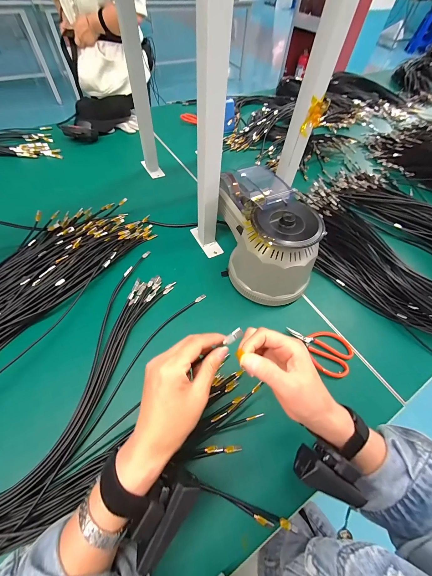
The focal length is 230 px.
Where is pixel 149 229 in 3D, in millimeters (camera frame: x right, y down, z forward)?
(-158, -138, 538)

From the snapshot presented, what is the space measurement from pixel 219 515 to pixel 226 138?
0.98 m

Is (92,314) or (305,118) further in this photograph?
(92,314)

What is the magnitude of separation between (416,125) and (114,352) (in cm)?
137.8

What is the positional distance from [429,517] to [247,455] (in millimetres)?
220

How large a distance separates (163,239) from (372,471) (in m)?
0.51

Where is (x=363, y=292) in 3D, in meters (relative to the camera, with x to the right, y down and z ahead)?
(0.297, 0.009, 0.457)

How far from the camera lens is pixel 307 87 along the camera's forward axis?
0.36 metres

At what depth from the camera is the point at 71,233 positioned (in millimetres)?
495

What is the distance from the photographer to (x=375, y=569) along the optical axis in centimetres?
18.9

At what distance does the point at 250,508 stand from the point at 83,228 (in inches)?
22.61

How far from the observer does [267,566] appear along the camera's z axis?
1.022 ft

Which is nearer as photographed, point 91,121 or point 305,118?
point 305,118

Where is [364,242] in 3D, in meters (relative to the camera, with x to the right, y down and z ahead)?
(0.322, -0.098, 0.495)

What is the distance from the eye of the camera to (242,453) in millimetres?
372

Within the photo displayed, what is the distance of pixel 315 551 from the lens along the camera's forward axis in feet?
0.76

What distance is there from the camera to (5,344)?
379mm

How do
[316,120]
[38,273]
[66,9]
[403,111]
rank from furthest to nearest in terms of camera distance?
[403,111] → [66,9] → [38,273] → [316,120]

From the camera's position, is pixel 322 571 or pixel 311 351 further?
pixel 311 351

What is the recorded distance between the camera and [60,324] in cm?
41.2

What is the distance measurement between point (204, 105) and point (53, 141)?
0.73 m

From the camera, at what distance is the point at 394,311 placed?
0.43m

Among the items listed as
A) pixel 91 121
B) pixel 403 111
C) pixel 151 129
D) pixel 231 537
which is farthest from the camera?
pixel 403 111
